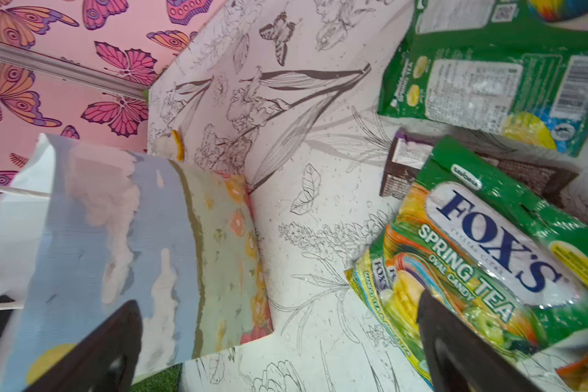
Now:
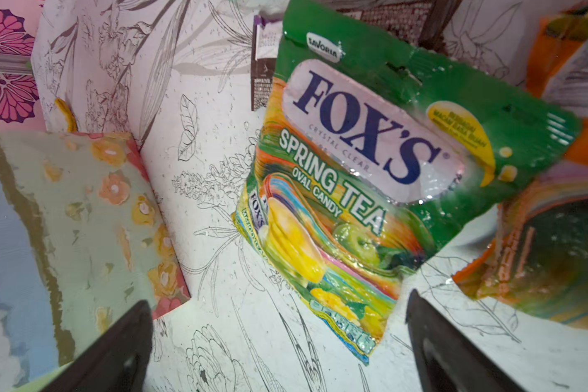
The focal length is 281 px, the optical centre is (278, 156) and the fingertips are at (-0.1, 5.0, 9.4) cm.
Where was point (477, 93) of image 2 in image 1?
out of view
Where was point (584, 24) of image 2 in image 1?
out of view
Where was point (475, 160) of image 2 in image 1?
out of view
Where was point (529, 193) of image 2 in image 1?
out of view
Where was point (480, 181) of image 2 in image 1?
out of view
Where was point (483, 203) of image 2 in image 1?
out of view
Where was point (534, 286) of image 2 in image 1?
out of view
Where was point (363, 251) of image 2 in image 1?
[489, 331]
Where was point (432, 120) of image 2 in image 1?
[553, 252]
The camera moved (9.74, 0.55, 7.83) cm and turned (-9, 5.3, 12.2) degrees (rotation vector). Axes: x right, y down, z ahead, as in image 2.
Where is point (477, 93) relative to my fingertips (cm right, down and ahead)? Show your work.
Match in image 1: out of view, so can't triangulate
Depth: about 10.5 cm
Right of the camera: about 7.5 cm
Down from the camera: about -2.2 cm
From the fingertips = (right, down, depth) - fingertips = (7.5, -2.2, 10.5) - (-0.1, 5.0, 9.4) = (7.6, -7.2, 1.1) cm
Between the fingers? no
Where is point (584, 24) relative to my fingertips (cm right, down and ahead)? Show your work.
Match in image 1: out of view, so can't triangulate
Depth: about 9.5 cm
Right of the camera: about 10.3 cm
Down from the camera: about -4.2 cm
From the fingertips = (right, down, depth) - fingertips = (10.3, -4.2, 9.5) - (-0.1, 5.0, 9.4) = (10.4, -9.2, 0.1) cm
Between the fingers? no
